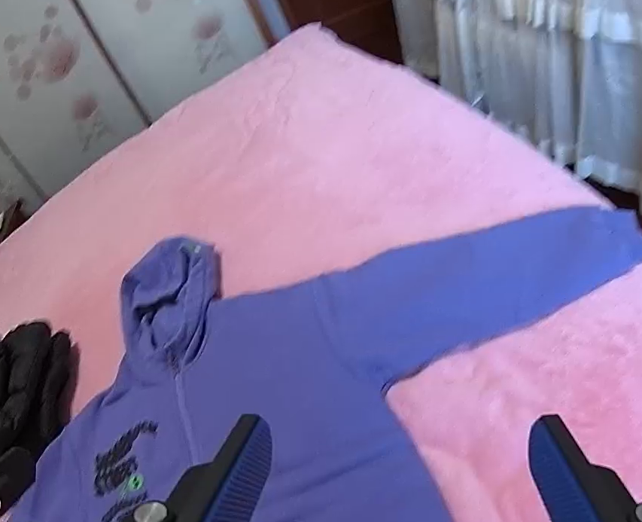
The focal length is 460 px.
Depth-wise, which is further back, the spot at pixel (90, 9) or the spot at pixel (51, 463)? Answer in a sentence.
The spot at pixel (90, 9) is more distant.
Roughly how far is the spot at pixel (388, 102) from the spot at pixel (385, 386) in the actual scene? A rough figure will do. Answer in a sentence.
It's about 61 centimeters.
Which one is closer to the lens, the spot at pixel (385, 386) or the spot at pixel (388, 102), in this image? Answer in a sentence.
The spot at pixel (385, 386) sits closer.
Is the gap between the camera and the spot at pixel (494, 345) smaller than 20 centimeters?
No
